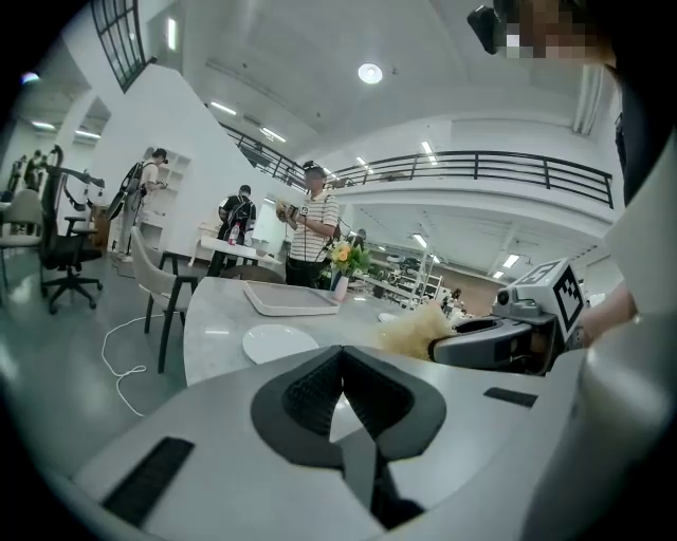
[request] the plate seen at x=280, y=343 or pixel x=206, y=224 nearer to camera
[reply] the plate seen at x=280, y=343
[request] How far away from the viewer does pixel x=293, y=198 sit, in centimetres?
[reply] 507.4 cm
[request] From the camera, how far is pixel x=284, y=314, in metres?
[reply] 0.427 m
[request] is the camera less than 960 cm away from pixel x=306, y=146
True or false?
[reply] true
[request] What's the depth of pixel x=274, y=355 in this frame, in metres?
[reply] 0.260 m
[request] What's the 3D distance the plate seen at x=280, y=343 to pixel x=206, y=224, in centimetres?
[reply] 343.0 cm
